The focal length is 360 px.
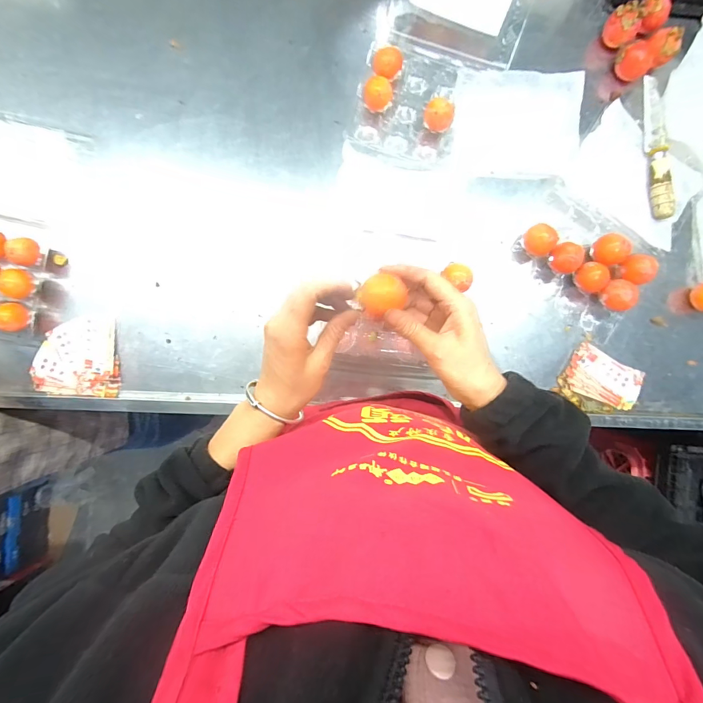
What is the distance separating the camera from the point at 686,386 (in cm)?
54.6

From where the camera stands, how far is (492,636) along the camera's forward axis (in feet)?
0.47

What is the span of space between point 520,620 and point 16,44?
907 millimetres

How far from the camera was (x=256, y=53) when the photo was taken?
0.55 metres

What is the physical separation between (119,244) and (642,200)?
0.78m

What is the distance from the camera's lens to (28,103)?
0.54 m

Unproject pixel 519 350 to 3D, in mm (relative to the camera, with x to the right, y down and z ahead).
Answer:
(264, -1, 572)

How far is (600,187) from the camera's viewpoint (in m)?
0.54

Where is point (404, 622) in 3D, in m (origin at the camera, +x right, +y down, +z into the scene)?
(0.021, 0.104, 0.140)

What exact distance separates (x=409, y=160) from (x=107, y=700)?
0.61 metres

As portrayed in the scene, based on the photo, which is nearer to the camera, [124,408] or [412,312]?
[412,312]

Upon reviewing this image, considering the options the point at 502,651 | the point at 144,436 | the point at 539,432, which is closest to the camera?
the point at 502,651

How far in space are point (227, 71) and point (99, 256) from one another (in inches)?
13.33

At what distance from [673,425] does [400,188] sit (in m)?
0.54

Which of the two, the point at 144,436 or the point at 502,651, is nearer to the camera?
the point at 502,651

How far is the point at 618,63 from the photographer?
0.54 m

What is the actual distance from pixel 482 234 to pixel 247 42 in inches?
18.12

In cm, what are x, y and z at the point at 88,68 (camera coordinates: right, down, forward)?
(-38.8, -41.7, 53.6)

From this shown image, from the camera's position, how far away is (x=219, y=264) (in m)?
0.54

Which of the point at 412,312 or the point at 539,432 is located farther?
the point at 412,312

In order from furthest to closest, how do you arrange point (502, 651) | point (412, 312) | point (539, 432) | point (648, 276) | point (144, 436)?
1. point (144, 436)
2. point (648, 276)
3. point (412, 312)
4. point (539, 432)
5. point (502, 651)

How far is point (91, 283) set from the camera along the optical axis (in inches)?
21.61

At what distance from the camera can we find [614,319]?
53.3cm
